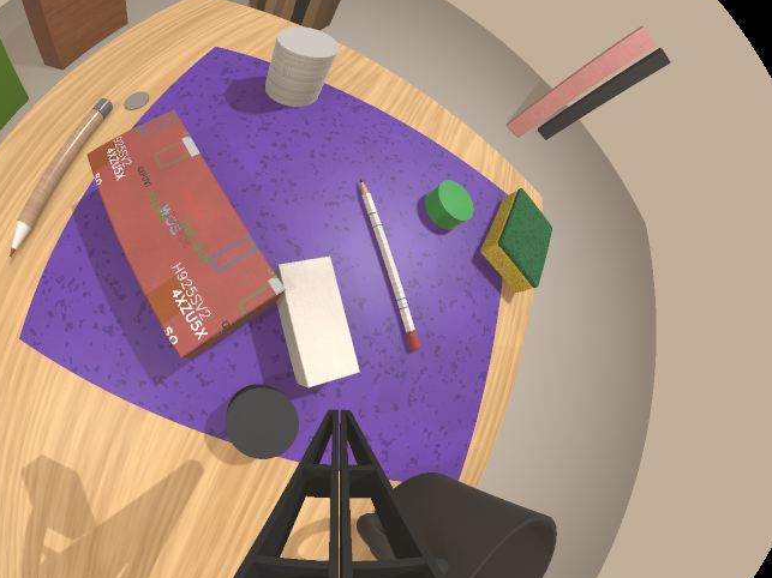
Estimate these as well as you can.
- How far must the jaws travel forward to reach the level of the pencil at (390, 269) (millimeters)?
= 135
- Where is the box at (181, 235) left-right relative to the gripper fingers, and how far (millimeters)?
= left 78
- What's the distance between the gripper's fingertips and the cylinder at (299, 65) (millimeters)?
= 231
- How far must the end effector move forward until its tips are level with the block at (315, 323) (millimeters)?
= 77
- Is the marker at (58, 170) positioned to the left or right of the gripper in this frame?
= left
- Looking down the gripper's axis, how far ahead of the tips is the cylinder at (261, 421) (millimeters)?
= 49
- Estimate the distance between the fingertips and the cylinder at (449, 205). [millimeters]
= 200
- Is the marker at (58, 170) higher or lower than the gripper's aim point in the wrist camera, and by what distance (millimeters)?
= up 115
